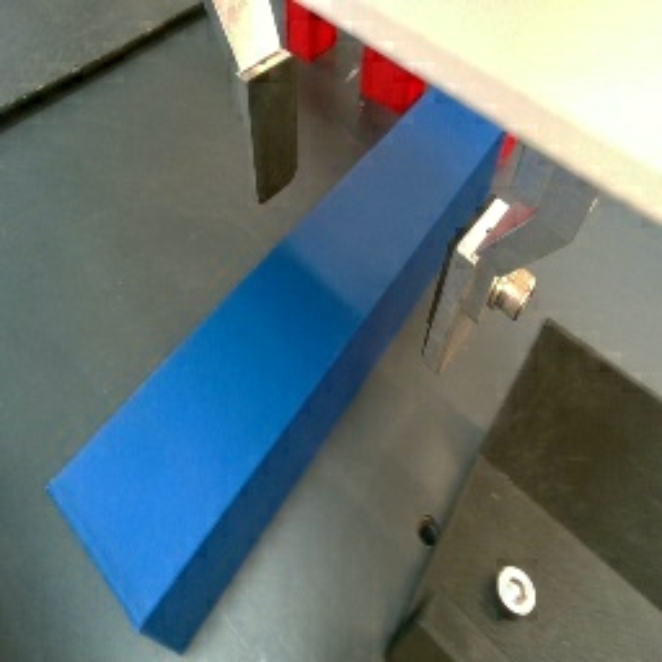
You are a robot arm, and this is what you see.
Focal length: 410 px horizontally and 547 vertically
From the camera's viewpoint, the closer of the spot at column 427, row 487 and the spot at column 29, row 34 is the spot at column 427, row 487.
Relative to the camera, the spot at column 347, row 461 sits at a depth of 14cm.
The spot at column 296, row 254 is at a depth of 14cm.
